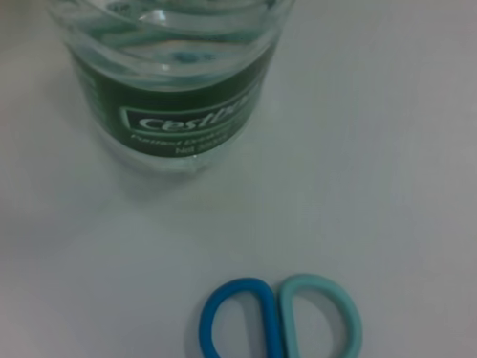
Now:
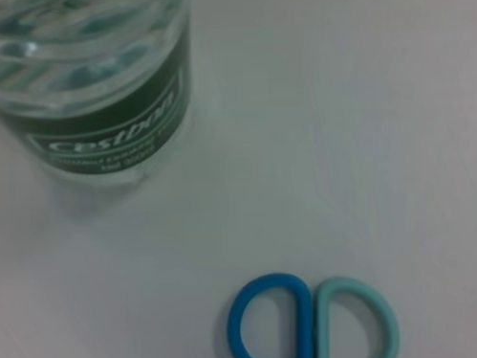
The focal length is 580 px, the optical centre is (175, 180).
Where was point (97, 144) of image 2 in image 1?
[184, 123]
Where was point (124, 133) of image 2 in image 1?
[212, 116]
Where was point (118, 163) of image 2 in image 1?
[192, 147]
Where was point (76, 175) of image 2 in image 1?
[146, 157]
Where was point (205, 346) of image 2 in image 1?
[250, 336]
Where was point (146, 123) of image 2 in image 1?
[232, 108]
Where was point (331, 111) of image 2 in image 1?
[387, 122]
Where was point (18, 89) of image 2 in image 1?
[139, 57]
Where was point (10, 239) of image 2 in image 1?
[69, 215]
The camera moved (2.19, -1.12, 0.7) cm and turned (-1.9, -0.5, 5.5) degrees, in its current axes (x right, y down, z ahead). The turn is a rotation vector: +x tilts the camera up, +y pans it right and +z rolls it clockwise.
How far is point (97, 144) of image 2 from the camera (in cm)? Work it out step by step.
In image 1: (184, 123)
Lens distortion: small
Corrected for the turn = (184, 123) rotated by (1.9, 0.5, -5.5) degrees = (183, 103)
Parallax in x = 183 − 97 = 86 px
Pixels from centre = 183 − 175 = 8 px
Depth = (focal length × move right − pixels from centre × move ahead) ÷ parallax = (580 × 2.19 − 8 × 0.7) ÷ 86 = (1270.2 − 5.6) ÷ 86 = 1264.6 ÷ 86 = 14.7 cm
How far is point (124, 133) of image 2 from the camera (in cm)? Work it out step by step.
In image 1: (212, 116)
Lens distortion: small
Corrected for the turn = (212, 116) rotated by (1.9, 0.5, -5.5) degrees = (210, 93)
Parallax in x = 210 − 124 = 86 px
Pixels from centre = 210 − 175 = 35 px
Depth = (focal length × move right − pixels from centre × move ahead) ÷ parallax = (580 × 2.19 − 35 × 0.7) ÷ 86 = (1270.2 − 24.5) ÷ 86 = 1245.7 ÷ 86 = 14.5 cm
